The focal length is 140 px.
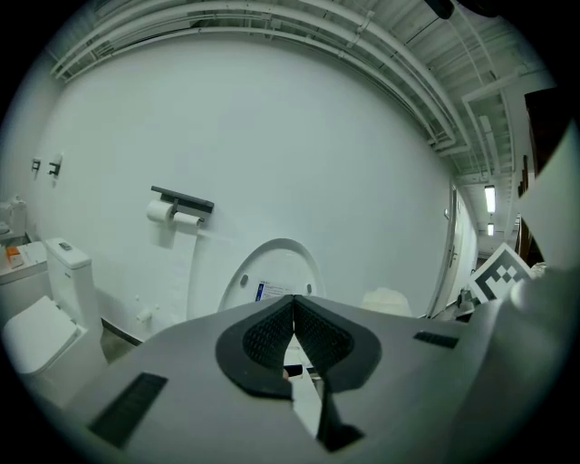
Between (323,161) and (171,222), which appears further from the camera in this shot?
(323,161)

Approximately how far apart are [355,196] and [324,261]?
422 millimetres

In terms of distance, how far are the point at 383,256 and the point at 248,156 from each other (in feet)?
3.366

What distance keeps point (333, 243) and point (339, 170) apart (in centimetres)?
41.4

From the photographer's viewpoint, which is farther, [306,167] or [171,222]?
[306,167]

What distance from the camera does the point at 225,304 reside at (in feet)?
1.354

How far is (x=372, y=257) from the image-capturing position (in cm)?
79.8

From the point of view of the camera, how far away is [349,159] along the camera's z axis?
736mm

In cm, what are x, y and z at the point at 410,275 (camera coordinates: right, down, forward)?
(103.2, 38.3, 93.9)

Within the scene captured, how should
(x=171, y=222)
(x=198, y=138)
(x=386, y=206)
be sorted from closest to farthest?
(x=171, y=222)
(x=198, y=138)
(x=386, y=206)

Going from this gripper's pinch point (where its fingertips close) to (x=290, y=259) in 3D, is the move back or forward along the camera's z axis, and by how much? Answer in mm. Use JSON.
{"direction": "forward", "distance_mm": 420}

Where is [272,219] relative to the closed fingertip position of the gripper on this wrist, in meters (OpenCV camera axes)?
(-0.097, -0.107, 0.524)

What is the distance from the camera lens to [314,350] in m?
0.077

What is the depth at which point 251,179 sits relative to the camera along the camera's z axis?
604mm

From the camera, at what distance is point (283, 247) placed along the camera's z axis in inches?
20.71

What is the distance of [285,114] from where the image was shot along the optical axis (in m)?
0.627

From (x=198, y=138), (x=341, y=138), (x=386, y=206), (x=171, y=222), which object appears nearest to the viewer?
(x=171, y=222)

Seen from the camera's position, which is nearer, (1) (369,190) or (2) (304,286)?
(2) (304,286)

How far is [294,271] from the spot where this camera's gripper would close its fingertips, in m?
0.430

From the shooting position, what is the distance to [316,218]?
0.689 meters

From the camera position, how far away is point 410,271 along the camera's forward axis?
935 millimetres

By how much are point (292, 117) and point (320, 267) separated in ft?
2.792

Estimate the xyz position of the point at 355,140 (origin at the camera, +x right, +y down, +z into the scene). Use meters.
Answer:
(0.420, -0.596, 0.748)

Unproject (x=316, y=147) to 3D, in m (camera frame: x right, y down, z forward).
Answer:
(0.140, -0.465, 0.681)

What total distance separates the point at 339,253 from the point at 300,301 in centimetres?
68.8

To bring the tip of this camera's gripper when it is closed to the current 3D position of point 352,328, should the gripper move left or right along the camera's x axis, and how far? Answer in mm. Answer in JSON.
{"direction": "right", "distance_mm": 23}

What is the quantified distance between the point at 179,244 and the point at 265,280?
39.9 cm
